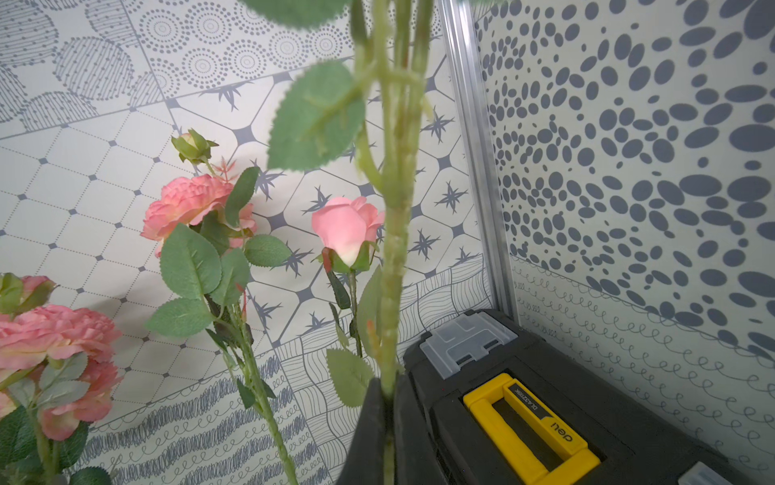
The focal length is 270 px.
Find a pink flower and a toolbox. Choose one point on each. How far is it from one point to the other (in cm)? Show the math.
Pink flower: pixel (348, 221), depth: about 20.0 cm
Toolbox: pixel (528, 421), depth: about 30.3 cm
Difference in the image plane: about 27.8 cm
Depth difference = 30.3 - 20.0 = 10.3 cm
Straight-line distance = sqrt(difference in the image plane^2 + depth difference^2) = sqrt(27.8^2 + 10.3^2) = 29.6 cm
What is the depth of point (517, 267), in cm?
46.8
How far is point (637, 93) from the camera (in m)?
0.232
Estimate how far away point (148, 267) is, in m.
0.349
